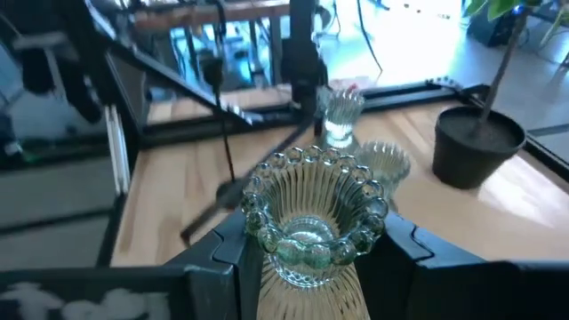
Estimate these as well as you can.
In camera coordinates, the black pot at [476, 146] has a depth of forty-two centimetres.
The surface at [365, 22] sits three hundred seventy-five centimetres from the camera.
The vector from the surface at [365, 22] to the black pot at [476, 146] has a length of three hundred eighty-three centimetres.
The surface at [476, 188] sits forty-eight centimetres from the camera.
